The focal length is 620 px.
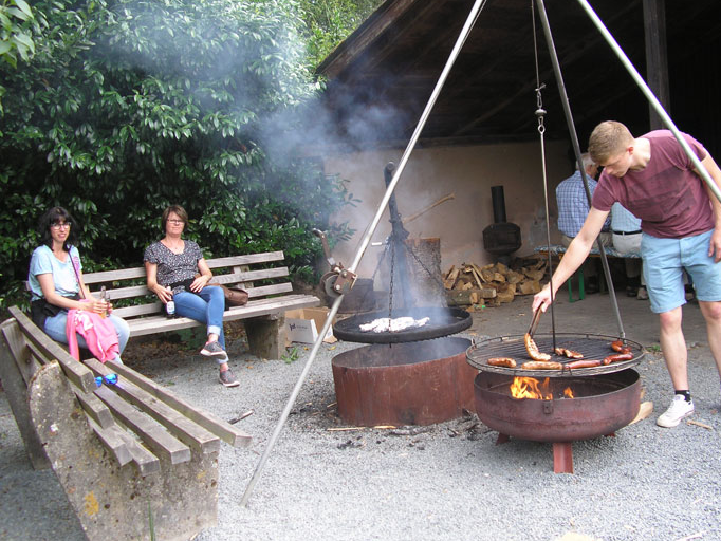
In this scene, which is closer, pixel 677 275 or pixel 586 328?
pixel 677 275

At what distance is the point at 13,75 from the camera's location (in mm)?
5551

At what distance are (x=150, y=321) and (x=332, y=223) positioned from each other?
3.96 metres

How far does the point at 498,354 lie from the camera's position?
3.66 metres

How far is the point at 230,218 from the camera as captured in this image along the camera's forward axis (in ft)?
23.2

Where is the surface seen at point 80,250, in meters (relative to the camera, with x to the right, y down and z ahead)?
(-2.93, -0.21, 6.58)

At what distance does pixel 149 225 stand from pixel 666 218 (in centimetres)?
512

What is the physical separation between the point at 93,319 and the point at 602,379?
11.4 feet

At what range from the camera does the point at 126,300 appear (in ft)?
22.1

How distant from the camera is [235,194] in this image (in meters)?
7.13

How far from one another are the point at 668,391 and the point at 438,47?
4975 mm

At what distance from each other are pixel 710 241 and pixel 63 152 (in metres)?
5.27

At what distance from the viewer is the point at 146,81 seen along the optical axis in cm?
612

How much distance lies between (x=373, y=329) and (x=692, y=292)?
535 centimetres

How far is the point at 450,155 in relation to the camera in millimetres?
10838

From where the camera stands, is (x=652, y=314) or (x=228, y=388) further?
(x=652, y=314)

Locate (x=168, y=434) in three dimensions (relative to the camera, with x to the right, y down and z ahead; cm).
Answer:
(-79, 68, 260)

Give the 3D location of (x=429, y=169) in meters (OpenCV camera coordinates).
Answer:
(1.18, -1.72, 10.59)

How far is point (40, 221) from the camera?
16.2 feet

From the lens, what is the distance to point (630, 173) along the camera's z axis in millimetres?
3541

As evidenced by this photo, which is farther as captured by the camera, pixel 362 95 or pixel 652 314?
pixel 362 95

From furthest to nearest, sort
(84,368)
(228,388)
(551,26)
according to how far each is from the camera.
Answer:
(551,26)
(228,388)
(84,368)

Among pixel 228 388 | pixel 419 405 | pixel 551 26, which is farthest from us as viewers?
pixel 551 26
